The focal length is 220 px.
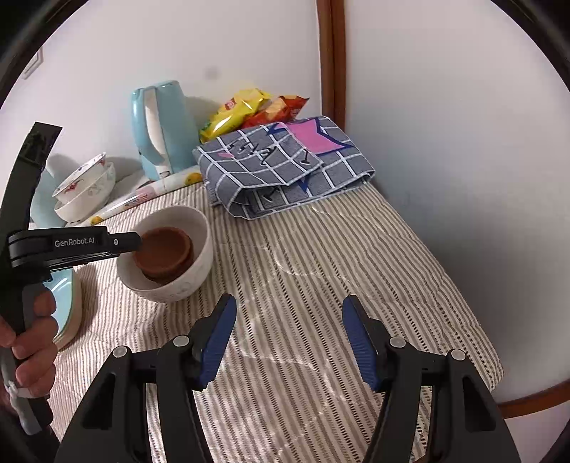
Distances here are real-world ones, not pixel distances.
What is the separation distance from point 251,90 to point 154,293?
0.449m

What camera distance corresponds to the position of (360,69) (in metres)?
0.378

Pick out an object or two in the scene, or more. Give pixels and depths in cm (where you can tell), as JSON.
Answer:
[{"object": "white bowl", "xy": [201, 246]}, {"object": "light blue kettle", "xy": [160, 128], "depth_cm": 31.6}, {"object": "folded grey checked cloth", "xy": [285, 167], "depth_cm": 33.6}, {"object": "light blue rectangular plate", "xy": [66, 296]}]

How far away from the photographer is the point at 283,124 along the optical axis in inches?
13.89

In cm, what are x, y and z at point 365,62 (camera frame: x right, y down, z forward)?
(17.3, -41.0, 35.1)

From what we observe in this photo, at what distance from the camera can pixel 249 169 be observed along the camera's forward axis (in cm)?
31.9

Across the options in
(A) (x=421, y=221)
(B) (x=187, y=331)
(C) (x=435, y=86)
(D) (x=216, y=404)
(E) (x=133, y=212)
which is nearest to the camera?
(D) (x=216, y=404)

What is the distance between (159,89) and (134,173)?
10.82 inches

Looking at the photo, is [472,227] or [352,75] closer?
[472,227]

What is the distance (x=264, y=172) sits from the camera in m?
0.322

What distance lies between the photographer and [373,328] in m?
0.083

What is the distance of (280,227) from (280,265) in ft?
0.203

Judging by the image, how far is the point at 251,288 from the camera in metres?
0.238

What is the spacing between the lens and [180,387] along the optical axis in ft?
0.166

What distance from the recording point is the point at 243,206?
0.313 m

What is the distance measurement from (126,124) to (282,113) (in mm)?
408

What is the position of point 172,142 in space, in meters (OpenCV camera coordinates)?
(-0.225, -0.193, 0.348)

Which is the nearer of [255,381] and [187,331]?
[255,381]
